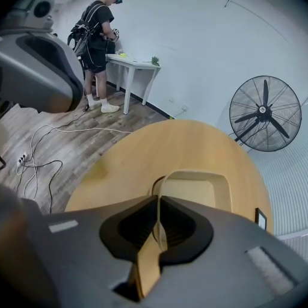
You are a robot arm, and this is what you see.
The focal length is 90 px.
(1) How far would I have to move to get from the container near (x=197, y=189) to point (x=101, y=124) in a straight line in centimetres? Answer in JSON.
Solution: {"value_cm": 134.3}
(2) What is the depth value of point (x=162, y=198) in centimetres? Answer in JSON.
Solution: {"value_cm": 10.4}
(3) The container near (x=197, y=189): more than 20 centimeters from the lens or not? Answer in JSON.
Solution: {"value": false}
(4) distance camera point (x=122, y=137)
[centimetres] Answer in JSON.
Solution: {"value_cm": 112.5}
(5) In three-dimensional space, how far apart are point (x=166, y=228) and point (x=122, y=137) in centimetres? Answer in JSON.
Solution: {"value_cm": 115.4}
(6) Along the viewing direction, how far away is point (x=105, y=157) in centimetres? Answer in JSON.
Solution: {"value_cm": 18.3}
